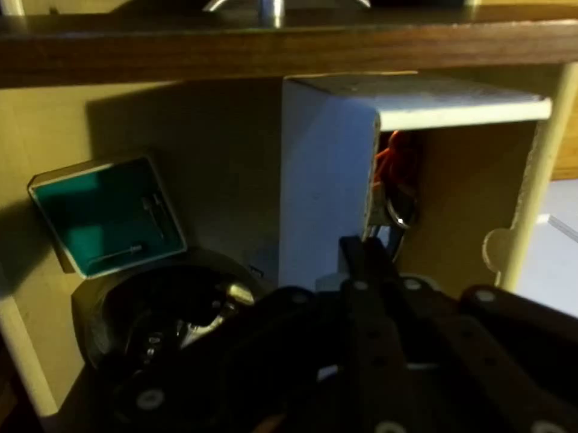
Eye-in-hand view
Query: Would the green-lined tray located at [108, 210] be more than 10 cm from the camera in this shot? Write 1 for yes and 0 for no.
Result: 1
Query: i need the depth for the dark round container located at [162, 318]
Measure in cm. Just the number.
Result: 31.2
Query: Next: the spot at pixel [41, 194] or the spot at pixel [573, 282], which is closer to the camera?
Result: spot at pixel [41, 194]
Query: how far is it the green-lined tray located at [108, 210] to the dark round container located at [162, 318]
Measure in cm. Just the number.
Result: 8.8
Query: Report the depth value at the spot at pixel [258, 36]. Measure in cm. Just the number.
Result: 14.7
